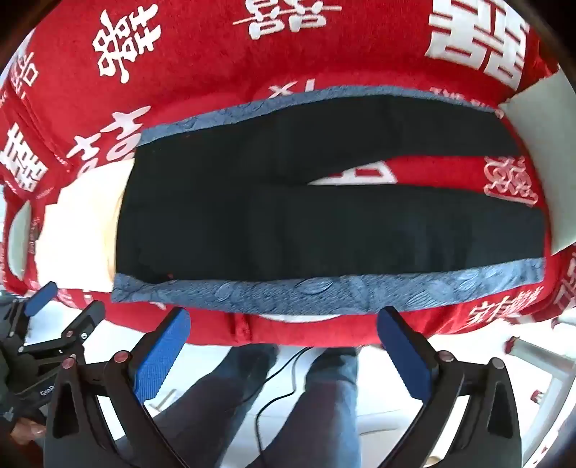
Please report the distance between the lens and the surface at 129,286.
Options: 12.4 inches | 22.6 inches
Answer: 12.4 inches
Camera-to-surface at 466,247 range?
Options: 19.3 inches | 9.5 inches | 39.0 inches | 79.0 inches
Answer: 9.5 inches
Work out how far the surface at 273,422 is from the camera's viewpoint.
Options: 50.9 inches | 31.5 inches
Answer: 31.5 inches
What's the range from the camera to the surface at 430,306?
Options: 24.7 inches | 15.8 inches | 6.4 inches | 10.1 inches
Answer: 10.1 inches
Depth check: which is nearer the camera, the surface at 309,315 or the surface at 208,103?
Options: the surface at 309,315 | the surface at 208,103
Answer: the surface at 309,315
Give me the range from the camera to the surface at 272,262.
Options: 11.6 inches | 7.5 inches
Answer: 11.6 inches
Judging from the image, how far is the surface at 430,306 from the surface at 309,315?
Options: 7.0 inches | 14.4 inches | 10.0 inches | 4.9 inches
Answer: 7.0 inches
